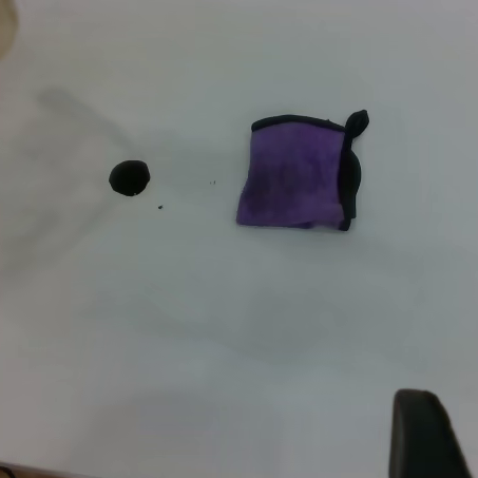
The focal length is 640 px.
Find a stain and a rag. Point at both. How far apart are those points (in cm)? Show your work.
Stain: at (128, 177), depth ≈ 61.0 cm
Rag: at (294, 174), depth ≈ 58.5 cm
Difference in the image plane ≈ 15.7 cm
Depth difference = 61.0 - 58.5 = 2.5 cm
Total distance = √(difference in the image plane² + depth difference²) = √(15.7² + 2.5²) = 15.9 cm
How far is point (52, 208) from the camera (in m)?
0.596
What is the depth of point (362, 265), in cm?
54.8
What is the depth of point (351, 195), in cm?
57.3
